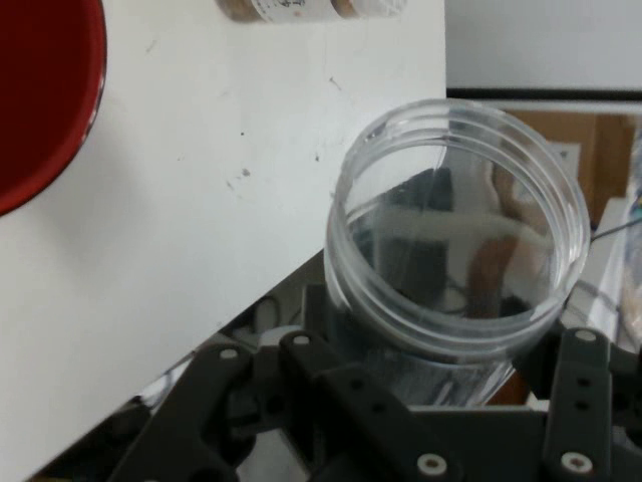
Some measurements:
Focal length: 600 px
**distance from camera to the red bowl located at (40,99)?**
Approx. 27.3 cm

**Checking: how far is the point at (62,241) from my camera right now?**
Approx. 33.8 cm

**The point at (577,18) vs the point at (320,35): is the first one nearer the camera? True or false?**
False

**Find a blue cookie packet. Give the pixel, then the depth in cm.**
No blue cookie packet visible

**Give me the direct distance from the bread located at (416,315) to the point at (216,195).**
Not in this picture

